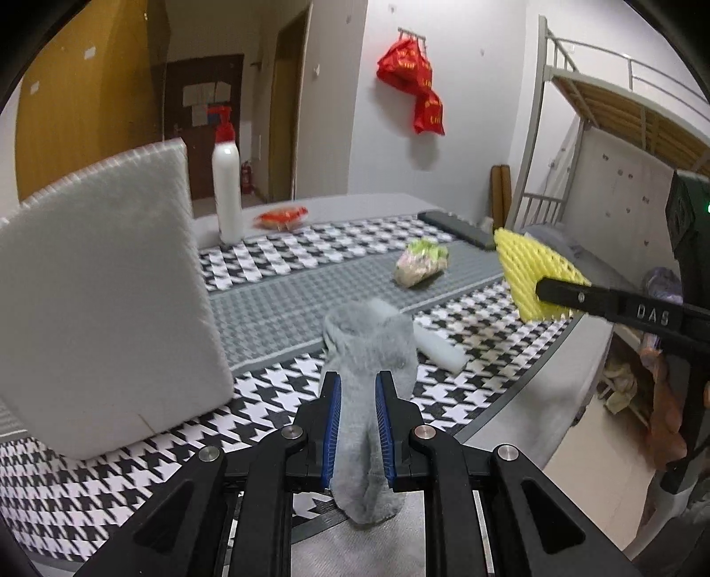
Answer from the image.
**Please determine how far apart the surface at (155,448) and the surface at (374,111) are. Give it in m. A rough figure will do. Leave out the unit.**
1.55

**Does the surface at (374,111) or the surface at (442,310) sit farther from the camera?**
surface at (374,111)

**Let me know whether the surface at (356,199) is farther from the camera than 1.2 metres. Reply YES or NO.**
NO

